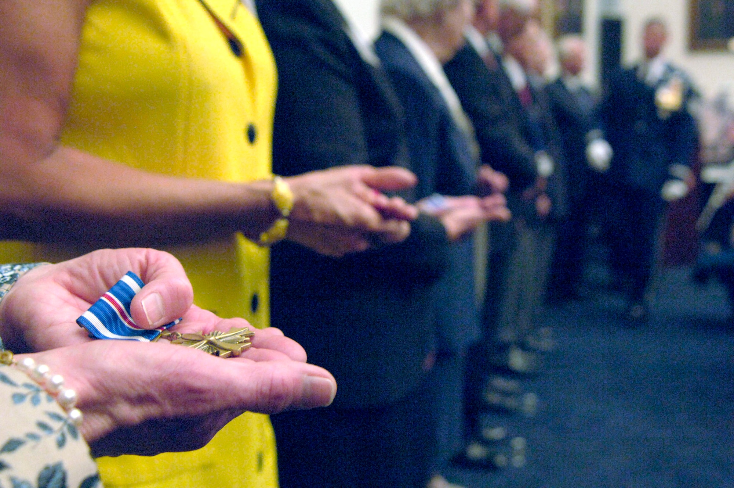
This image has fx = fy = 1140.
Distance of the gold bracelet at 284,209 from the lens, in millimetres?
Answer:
It's 1212mm away.
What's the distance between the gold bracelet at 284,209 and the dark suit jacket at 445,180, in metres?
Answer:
Straight line: 0.985m.
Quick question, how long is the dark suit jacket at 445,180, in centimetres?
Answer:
58.4cm or so.
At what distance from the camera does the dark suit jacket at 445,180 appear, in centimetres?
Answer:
Its depth is about 216.4cm.
